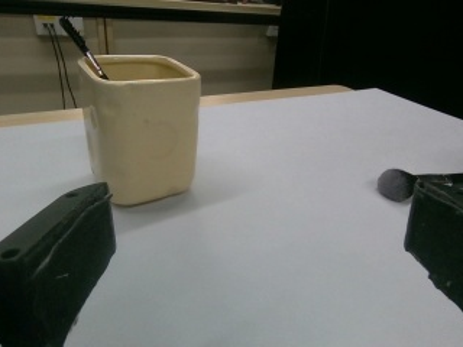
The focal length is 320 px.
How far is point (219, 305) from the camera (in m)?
0.197
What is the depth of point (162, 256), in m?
0.227
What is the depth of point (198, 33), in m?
1.585
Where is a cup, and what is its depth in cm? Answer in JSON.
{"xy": [139, 104], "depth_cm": 22.2}
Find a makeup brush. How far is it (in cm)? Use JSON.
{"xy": [398, 181], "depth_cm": 31.6}
